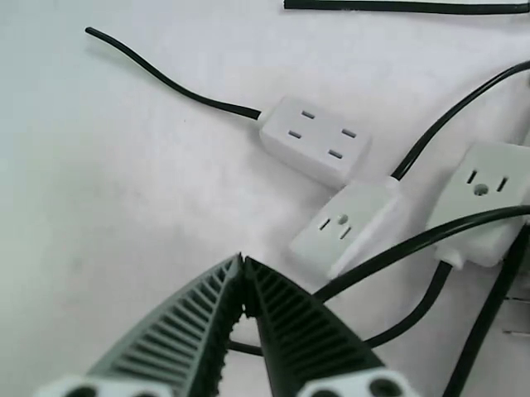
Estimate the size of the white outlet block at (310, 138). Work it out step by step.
Real span ~ 4.6 cm
Edges: (264, 114), (357, 163)
Span in pixels = sqrt((357 - 264)**2 + (163 - 114)**2) = 105 px
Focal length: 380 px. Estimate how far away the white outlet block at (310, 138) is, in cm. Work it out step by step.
Distance from the camera = focal length * real span / span in pixels = 380 * 4.6 / 105 = 16.6 cm
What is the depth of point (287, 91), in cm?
18.0
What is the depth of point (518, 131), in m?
0.163
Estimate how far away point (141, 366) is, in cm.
8.7
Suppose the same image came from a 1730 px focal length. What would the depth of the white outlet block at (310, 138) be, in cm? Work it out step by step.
Distance from the camera = focal length * real span / span in pixels = 1730 * 4.6 / 105 = 75.8 cm
